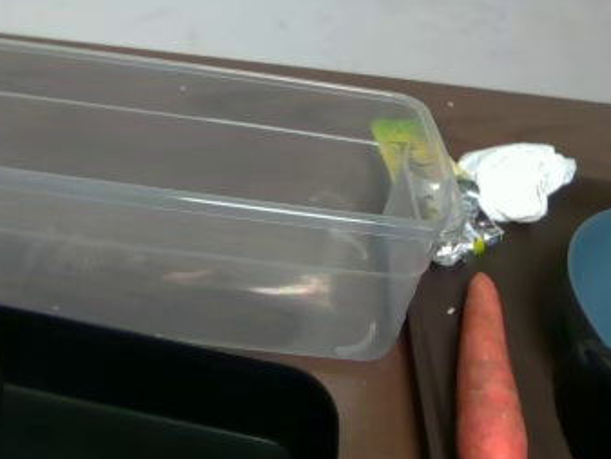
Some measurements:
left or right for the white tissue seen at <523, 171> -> Right.
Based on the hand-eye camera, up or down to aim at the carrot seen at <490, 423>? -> Down.
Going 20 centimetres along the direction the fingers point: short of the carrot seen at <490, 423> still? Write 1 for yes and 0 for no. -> 0
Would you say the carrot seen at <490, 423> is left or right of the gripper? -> Right.
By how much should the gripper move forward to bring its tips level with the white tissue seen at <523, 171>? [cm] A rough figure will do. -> 32 centimetres.
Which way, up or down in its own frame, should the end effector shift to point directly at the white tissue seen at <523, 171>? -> Down.
